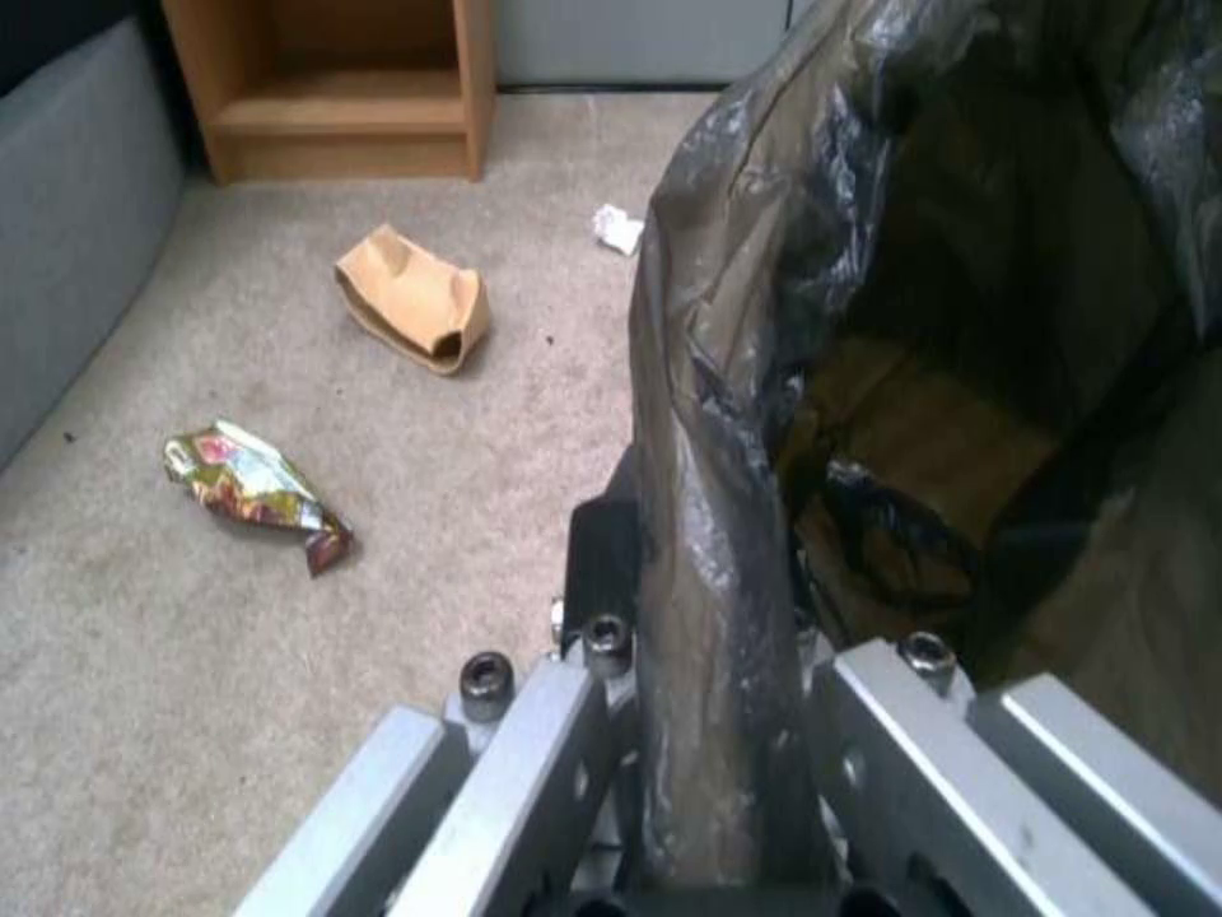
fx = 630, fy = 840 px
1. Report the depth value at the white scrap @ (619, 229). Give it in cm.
83.3 centimeters.
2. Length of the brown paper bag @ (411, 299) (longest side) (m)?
I'd say 0.180 meters.
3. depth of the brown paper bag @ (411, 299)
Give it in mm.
The depth is 690 millimeters.
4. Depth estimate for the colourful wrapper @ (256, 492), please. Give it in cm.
53.6 centimeters from the camera.
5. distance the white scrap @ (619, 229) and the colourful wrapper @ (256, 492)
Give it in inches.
I get 19.7 inches.
